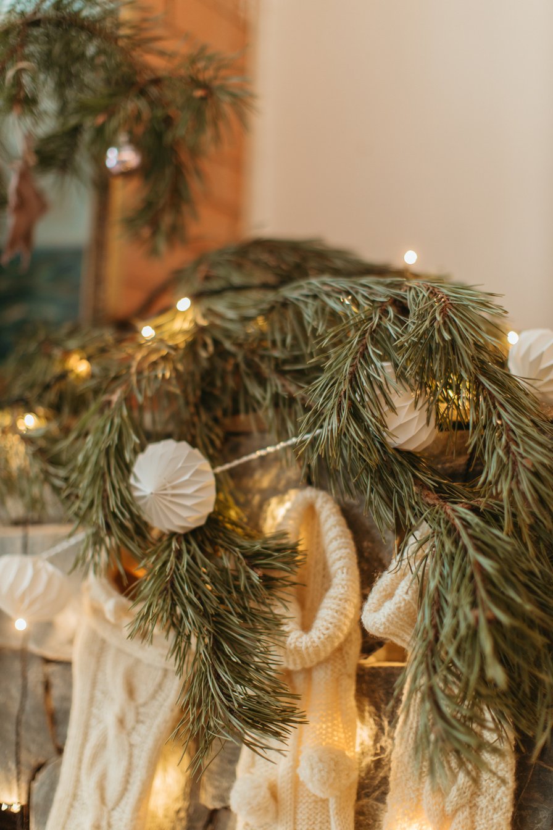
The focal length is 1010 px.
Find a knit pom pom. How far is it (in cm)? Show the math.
Position in the image: (326, 770)
Edges: (299, 764), (357, 776)
Span in pixels = sqrt((357 - 299)^2 + (776 - 764)^2) = 59 px
Real span ≈ 4.0 cm
Distance = focal length * real span / span in pixels = 1010 * 4.0 / 59 = 68.5 cm
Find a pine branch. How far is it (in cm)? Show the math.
Position in the image: (221, 630)
Edges: (209, 518), (246, 745)
Span in pixels = sqrt((246 - 209)^2 + (745 - 518)^2) = 230 px
Real span ≈ 15.5 cm
Distance = focal length * real span / span in pixels = 1010 * 15.5 / 230 = 68.1 cm
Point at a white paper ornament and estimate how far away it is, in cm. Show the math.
Position in the image: (173, 485)
Edges: (156, 443), (191, 530)
Span in pixels = sqrt((191 - 156)^2 + (530 - 443)^2) = 94 px
Real span ≈ 6.5 cm
Distance = focal length * real span / span in pixels = 1010 * 6.5 / 94 = 69.8 cm
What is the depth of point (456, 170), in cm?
103.2
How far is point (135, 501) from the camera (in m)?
0.726
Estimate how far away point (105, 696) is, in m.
0.798
